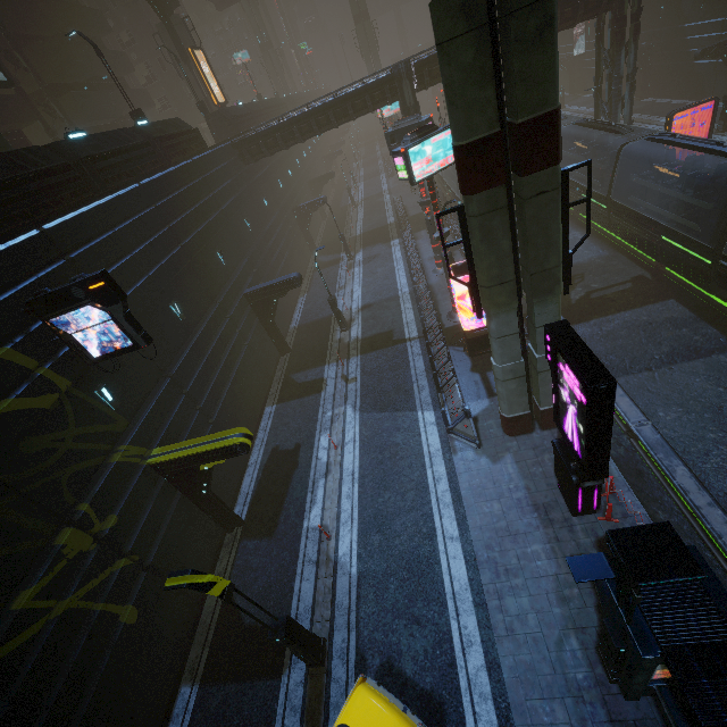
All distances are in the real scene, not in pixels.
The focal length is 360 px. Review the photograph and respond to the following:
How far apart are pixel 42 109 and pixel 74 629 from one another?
3288cm

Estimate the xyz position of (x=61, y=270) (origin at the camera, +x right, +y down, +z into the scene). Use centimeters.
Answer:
(-917, -281, 1105)

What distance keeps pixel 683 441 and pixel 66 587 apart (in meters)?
19.2

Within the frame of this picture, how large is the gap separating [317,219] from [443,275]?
26.8 metres

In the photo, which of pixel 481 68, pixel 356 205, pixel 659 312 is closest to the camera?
pixel 481 68

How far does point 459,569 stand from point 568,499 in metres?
3.90

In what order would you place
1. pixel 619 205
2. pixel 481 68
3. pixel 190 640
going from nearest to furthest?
1. pixel 481 68
2. pixel 190 640
3. pixel 619 205

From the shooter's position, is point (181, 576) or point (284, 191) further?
point (284, 191)

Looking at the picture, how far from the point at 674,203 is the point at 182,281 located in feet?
84.3

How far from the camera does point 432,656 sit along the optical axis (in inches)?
380

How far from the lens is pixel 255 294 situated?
71.1 feet

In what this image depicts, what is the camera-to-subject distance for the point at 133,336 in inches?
395

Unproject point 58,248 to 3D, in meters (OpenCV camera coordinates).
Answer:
(-9.42, -3.56, 11.23)

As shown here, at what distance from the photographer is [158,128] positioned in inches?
763

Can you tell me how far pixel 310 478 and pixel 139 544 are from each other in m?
6.47

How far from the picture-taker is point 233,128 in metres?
29.5

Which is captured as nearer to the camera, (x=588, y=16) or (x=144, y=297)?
(x=144, y=297)

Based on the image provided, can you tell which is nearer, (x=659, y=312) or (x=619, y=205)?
(x=659, y=312)

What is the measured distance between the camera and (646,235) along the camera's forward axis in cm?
1866

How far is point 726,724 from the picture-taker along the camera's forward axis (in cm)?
513

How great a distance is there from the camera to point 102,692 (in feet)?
29.9

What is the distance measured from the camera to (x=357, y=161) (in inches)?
2717

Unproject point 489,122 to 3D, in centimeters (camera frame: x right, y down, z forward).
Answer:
(265, -510, 768)
